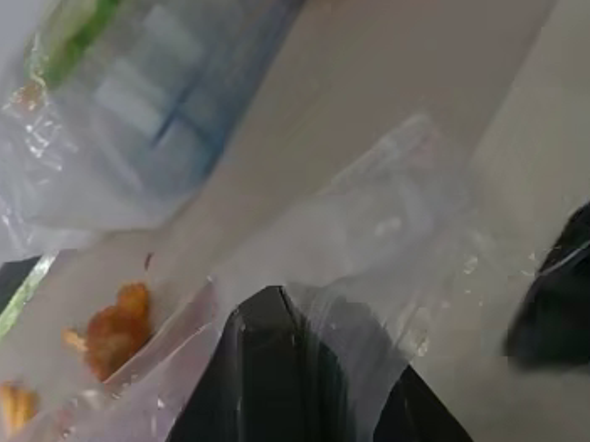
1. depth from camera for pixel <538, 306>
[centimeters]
9.3 cm
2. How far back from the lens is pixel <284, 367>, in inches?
2.8 in
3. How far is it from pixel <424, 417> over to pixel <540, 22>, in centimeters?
18.6 cm
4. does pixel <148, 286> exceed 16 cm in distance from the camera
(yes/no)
yes
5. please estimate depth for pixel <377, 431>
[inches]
2.7 in
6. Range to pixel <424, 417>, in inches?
2.8 in
